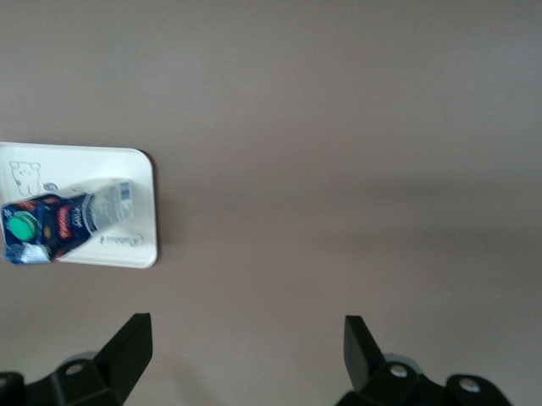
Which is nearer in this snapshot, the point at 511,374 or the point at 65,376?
the point at 65,376

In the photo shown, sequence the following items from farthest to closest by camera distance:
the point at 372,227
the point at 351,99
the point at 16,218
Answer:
the point at 372,227 → the point at 351,99 → the point at 16,218

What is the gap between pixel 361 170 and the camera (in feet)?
1.73

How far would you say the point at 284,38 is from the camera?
491 mm

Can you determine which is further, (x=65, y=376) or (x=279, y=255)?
(x=279, y=255)

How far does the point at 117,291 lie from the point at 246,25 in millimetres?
534

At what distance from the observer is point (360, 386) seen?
11.7 cm

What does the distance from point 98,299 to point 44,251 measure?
0.28 m

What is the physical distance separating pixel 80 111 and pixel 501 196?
2.315 feet

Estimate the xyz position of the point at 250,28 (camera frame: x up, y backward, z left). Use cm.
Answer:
(26.7, -49.3, 3.5)

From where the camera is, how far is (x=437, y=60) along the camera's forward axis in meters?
0.47

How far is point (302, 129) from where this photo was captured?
20.52 inches

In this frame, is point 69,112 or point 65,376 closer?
point 65,376

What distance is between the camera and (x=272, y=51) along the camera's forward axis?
0.50m

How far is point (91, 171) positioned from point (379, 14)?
532mm

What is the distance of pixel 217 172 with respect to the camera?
555mm

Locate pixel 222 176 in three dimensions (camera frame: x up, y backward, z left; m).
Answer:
(0.047, -0.555, 0.086)

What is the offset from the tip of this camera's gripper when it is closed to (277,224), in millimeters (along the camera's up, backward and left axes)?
(25, -402, -18)

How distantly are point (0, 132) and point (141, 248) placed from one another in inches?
12.73

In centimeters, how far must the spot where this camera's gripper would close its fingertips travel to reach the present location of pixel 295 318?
47.2

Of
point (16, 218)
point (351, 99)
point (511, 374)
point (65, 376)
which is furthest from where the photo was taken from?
point (511, 374)

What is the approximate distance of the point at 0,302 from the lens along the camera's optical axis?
67.6cm

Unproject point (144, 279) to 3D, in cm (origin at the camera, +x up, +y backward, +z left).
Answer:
(-14.4, -62.4, 24.6)

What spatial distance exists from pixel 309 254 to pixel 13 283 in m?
0.60

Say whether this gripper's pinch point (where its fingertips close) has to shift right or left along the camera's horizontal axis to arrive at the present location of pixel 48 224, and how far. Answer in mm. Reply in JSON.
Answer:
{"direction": "left", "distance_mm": 271}

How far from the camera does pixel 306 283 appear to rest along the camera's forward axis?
1.926 feet

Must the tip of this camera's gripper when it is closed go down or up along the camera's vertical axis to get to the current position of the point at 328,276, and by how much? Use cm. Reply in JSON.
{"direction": "down", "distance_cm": 6.7}
